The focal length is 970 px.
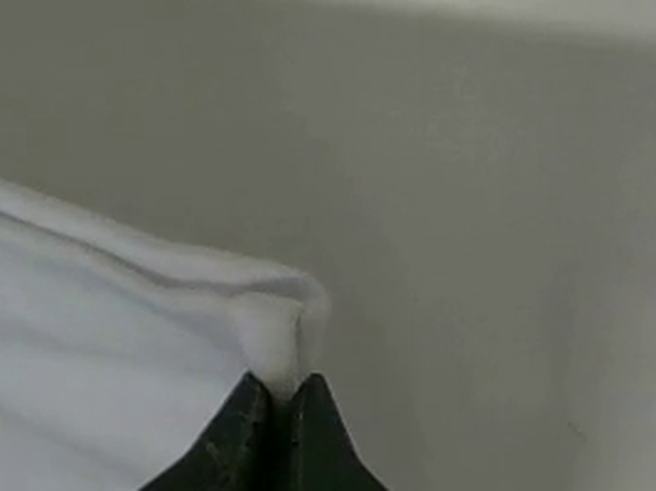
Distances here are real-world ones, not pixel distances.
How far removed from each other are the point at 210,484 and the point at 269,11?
0.741 feet

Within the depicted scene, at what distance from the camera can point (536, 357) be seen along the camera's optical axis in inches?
12.43

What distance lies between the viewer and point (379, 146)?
307 millimetres

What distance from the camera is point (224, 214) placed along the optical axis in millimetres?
334

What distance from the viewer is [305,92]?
308mm

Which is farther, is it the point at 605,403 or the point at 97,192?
the point at 97,192

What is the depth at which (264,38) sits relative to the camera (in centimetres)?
30.6

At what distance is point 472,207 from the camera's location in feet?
1.00

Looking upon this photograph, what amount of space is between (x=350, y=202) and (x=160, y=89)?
0.07 m

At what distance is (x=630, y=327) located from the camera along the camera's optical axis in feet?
0.99

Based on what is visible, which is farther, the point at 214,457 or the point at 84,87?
the point at 84,87

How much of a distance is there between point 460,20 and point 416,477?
164mm

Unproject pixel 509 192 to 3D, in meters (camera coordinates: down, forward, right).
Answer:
(-0.016, 0.298, 0.056)

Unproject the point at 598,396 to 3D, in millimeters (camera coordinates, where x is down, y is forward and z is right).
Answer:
(49, 314, 88)

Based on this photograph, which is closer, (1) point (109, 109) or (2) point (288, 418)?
(2) point (288, 418)

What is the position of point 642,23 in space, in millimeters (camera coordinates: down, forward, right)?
(-61, 268, 87)

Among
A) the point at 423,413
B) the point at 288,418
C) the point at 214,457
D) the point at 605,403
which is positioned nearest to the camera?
the point at 214,457

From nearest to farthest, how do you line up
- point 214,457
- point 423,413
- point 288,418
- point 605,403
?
point 214,457 → point 288,418 → point 605,403 → point 423,413

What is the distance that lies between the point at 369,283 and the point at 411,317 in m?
0.02

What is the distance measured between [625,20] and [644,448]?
0.455 feet

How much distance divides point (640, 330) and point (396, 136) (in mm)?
97

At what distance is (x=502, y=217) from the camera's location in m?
0.30

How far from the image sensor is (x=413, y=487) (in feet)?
1.16
